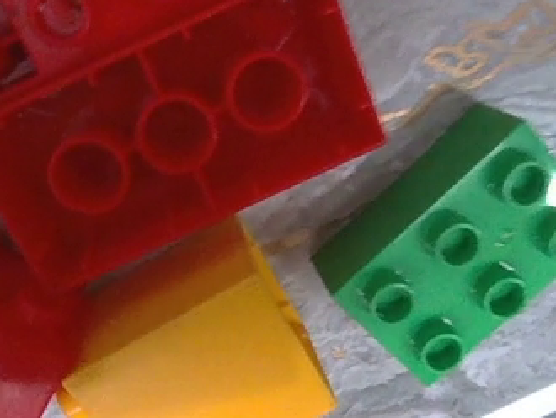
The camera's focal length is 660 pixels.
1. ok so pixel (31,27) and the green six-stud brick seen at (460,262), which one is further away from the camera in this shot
The green six-stud brick seen at (460,262)
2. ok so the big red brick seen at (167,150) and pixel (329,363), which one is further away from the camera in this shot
Pixel (329,363)
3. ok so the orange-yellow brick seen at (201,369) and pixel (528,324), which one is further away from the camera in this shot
Pixel (528,324)
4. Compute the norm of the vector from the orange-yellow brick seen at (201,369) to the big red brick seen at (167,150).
~39 millimetres
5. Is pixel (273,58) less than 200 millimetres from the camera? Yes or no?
Yes
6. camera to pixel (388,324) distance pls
~128 millimetres
